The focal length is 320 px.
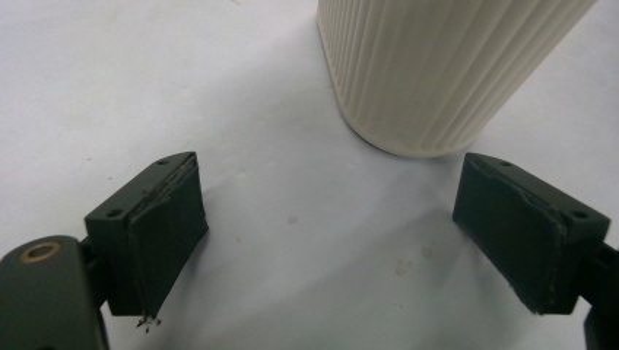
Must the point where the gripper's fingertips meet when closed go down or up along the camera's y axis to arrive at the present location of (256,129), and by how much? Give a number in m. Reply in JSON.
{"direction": "up", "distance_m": 0.020}

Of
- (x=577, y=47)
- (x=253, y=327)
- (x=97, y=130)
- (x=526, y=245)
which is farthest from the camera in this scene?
(x=577, y=47)

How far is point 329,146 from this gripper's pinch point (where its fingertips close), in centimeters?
1.5

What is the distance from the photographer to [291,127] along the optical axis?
121 mm

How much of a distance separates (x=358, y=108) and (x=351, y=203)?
0.033m

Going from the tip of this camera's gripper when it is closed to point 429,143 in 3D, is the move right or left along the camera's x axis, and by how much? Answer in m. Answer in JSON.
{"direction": "right", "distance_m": 0.031}

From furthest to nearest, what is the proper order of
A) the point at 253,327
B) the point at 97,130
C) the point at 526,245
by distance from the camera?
the point at 97,130
the point at 253,327
the point at 526,245

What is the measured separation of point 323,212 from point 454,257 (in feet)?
0.147

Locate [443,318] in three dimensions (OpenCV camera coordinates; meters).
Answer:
(0.040, 0.043, 0.093)

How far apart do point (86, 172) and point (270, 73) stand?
7.8cm

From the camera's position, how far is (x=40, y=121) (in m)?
0.119

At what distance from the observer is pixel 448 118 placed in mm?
96

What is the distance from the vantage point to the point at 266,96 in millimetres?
128

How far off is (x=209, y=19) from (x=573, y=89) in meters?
0.165

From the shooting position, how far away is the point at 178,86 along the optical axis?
12.9 cm

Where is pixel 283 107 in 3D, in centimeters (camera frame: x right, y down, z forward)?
(-1.0, -2.7, 12.6)

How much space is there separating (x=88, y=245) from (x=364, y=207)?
0.254ft

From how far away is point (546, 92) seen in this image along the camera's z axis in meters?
0.133

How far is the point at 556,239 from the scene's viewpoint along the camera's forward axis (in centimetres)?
6.1

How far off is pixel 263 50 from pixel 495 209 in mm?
110

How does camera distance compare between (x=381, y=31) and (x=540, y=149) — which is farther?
(x=540, y=149)

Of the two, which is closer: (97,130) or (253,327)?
(253,327)

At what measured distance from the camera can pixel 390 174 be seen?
114mm

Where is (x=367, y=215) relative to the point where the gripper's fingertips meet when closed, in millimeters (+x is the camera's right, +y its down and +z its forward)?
(10, 12, -4)

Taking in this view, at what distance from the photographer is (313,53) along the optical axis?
0.139m

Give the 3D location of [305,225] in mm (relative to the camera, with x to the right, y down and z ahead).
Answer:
(-1, 17, 105)

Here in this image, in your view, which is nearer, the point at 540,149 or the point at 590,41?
the point at 540,149
